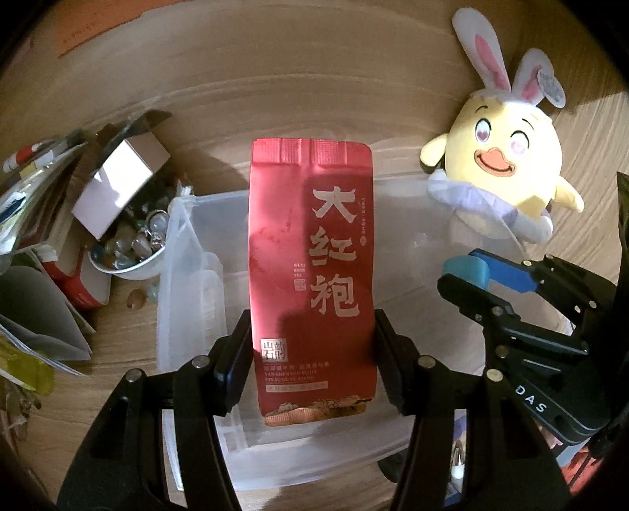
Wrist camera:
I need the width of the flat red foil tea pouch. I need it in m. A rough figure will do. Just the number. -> 0.05
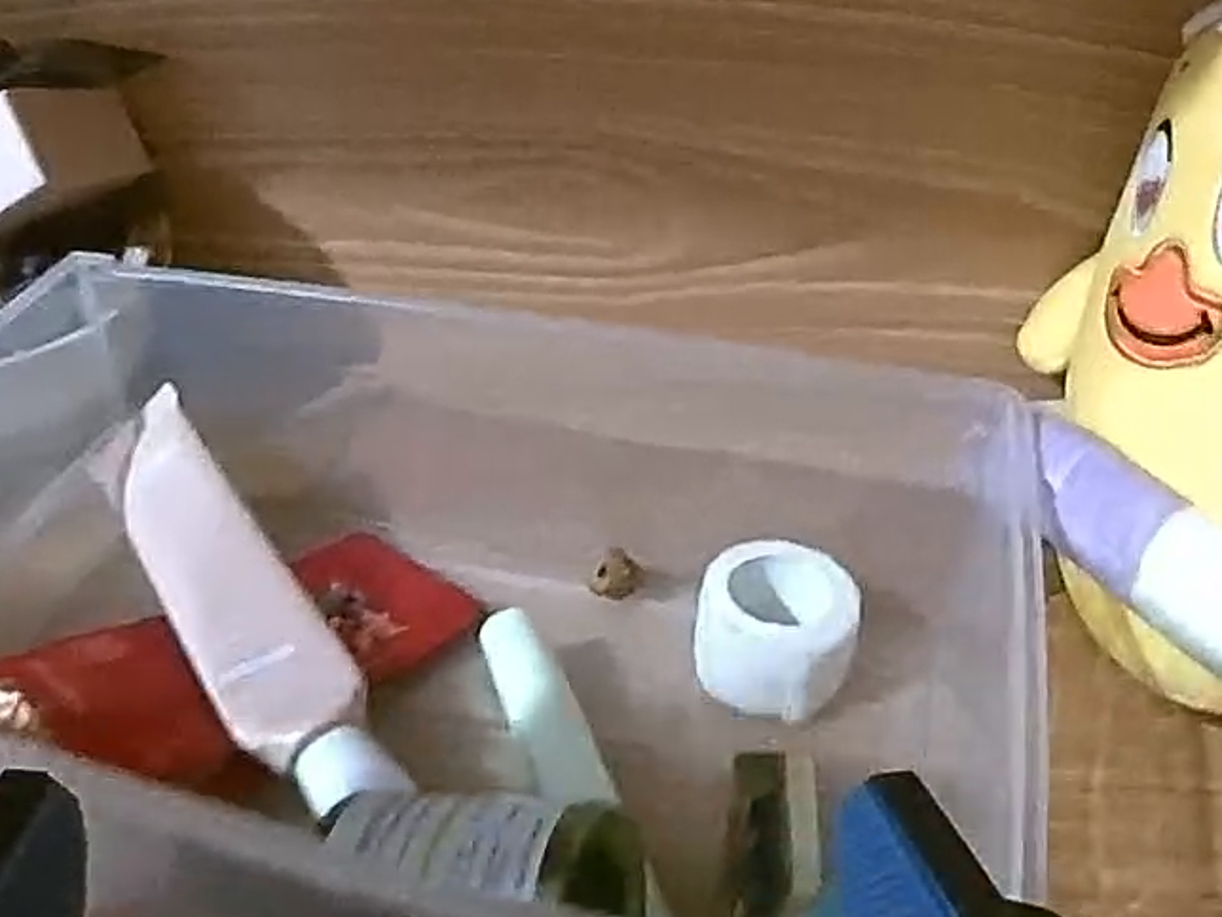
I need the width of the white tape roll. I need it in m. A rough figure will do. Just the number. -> 0.04
